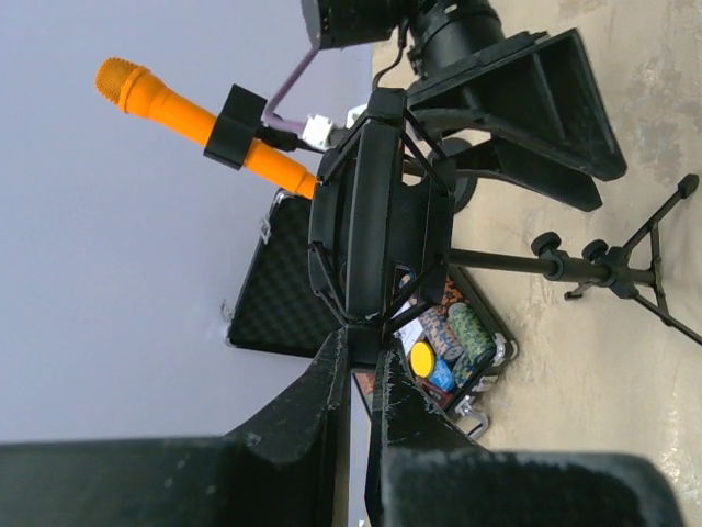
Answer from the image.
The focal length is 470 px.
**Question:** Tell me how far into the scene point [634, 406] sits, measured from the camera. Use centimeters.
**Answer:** 42.3cm

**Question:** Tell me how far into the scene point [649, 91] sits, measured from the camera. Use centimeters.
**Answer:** 42.7cm

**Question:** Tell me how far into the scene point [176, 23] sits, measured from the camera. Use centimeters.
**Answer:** 75.9cm

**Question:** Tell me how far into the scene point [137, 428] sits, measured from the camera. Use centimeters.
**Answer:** 70.3cm

